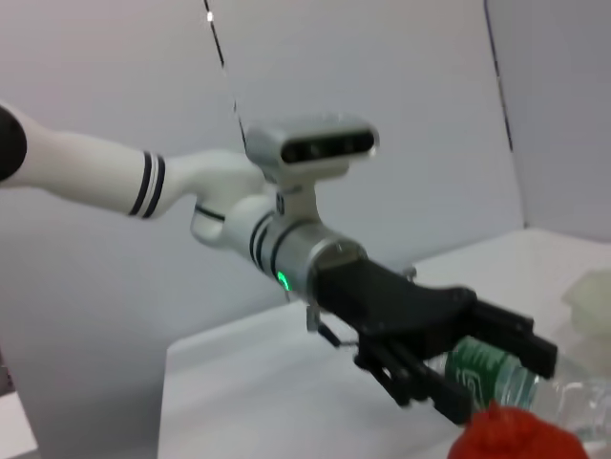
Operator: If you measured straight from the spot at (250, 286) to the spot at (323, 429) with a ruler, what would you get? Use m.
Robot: Approx. 0.400 m.
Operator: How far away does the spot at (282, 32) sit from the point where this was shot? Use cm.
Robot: Approx. 84.0 cm.
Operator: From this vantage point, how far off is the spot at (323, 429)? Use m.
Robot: Approx. 0.500 m.
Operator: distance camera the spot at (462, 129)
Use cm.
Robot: Approx. 90.2 cm.
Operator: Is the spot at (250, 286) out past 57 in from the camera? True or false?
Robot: False.
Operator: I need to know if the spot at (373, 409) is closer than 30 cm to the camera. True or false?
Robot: False.
